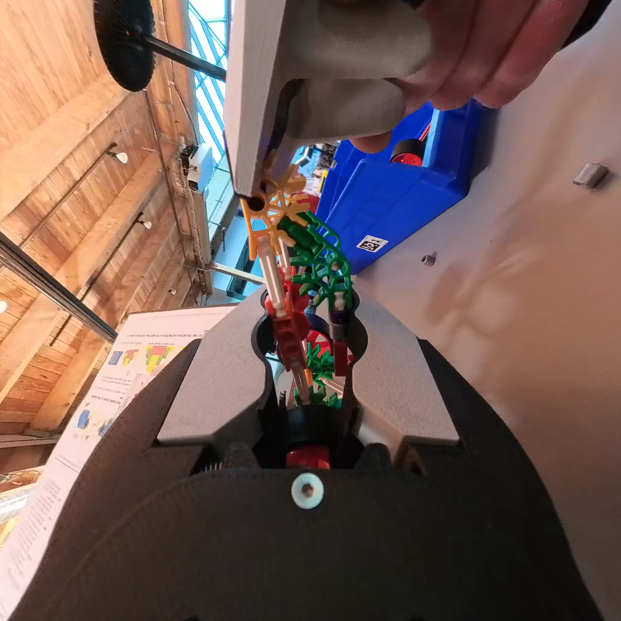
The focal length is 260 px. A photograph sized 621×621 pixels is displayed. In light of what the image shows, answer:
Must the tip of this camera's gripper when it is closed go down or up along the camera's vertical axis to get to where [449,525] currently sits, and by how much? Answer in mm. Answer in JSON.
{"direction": "down", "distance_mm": 52}

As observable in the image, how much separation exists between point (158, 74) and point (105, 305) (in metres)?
3.44

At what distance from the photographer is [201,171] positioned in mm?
4191

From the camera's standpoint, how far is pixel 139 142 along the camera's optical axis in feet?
12.60

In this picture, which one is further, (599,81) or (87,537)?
(599,81)

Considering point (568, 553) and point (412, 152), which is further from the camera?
point (412, 152)

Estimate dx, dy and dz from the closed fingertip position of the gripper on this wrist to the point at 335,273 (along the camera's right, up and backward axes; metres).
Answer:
(0.010, -0.001, 0.048)

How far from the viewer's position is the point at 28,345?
2.73 m

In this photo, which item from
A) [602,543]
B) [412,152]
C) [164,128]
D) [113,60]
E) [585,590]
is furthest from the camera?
[164,128]

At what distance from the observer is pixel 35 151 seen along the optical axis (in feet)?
7.51

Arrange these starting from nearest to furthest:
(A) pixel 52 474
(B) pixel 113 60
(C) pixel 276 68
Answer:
1. (C) pixel 276 68
2. (A) pixel 52 474
3. (B) pixel 113 60

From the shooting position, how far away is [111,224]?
3522 mm

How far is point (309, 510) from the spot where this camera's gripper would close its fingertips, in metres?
0.12

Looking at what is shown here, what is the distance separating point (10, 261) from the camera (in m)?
2.07

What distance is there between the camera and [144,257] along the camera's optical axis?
4.74 meters

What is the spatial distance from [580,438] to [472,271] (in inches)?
4.88

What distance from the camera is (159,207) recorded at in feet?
16.24

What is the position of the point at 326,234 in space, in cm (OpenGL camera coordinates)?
(0.7, 3.4, -11.6)

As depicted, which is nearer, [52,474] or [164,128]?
[52,474]

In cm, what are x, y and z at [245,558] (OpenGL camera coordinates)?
(-1.0, -3.9, -4.1)

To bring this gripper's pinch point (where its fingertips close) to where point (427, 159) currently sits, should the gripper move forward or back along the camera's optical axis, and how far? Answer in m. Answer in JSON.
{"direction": "forward", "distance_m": 0.062}

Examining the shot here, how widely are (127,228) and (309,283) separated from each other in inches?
203.70

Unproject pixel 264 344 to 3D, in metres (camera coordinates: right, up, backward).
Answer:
(-0.018, -0.013, -0.102)

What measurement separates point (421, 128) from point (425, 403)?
438 mm

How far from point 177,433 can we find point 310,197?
2.58 meters

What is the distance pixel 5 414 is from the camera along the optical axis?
3.00m

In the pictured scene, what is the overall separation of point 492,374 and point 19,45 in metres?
3.75
